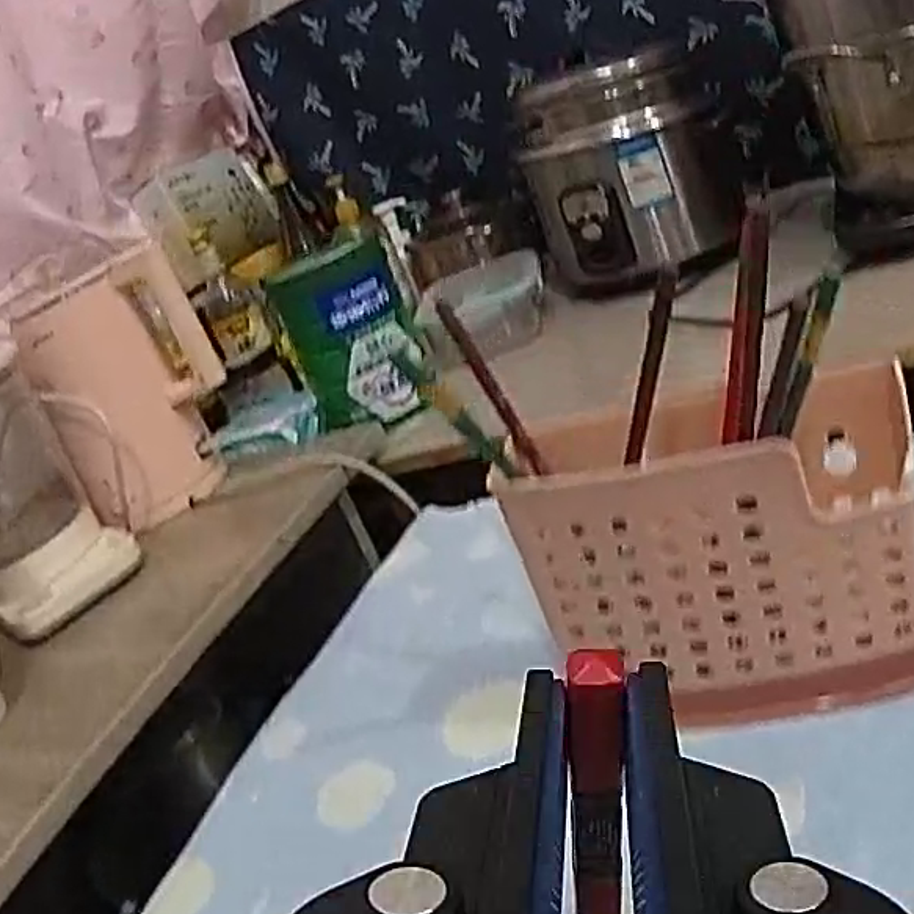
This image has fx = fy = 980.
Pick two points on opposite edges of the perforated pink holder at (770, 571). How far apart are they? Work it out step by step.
True span ~ 15.8 cm
Opposite edges: (691, 393), (740, 720)
Apparent span = sqrt((740 - 691)**2 + (720 - 393)**2) = 331 px
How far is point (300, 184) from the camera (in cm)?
143.7
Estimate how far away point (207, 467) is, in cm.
88.9
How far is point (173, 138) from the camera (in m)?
1.253
